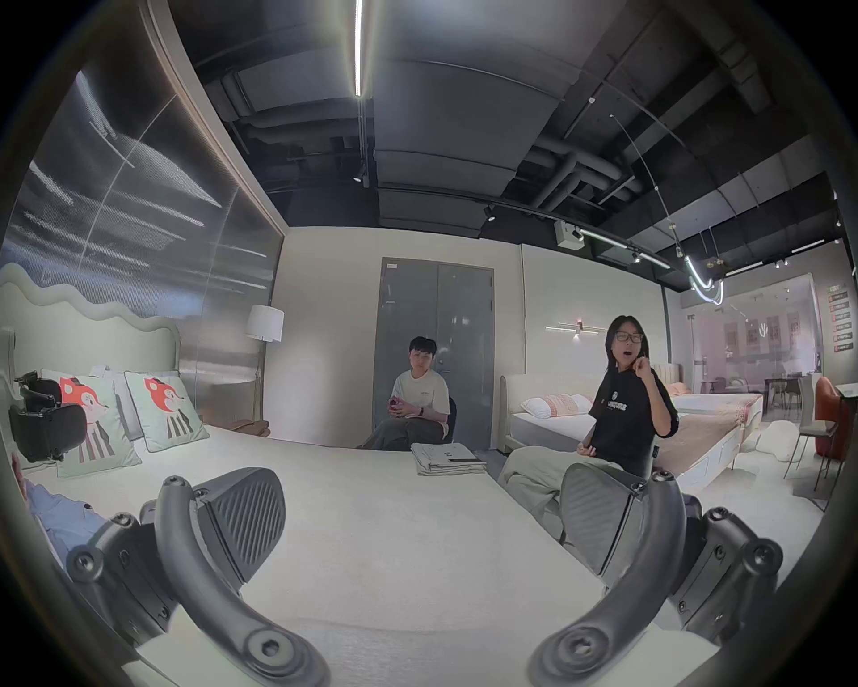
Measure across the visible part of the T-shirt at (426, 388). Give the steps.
Actual size ~ 42.7 cm
Endpoints: (396, 380), (448, 395)
Size in pixels = sqrt((448 - 396)**2 + (395 - 380)**2) = 54 px
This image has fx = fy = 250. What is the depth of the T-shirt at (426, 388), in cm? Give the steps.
Depth = focal length * actual size / size in pixels = 250 * 42.7 / 54 = 197.7 cm
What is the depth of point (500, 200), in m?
2.37
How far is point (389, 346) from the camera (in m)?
2.91
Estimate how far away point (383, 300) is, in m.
2.96
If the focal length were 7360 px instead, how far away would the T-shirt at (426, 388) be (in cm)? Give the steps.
Depth = focal length * actual size / size in pixels = 7360 * 42.7 / 54 = 5819.9 cm
